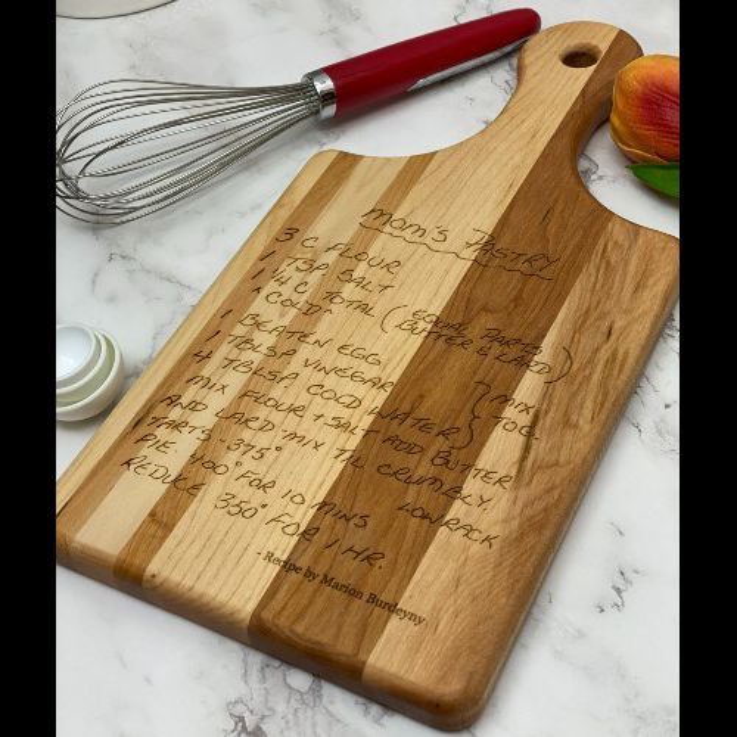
Would you mind estimating how wide the red whisk handle at <420, 61> is? Answer: 0.9in
What size is the red whisk handle at <420, 61> along its longest edge? Answer: 4.7in
What distance separates the wire whisk from the camera? Answer: 38.9in
How much length does the wire whisk have? Answer: 10.3in
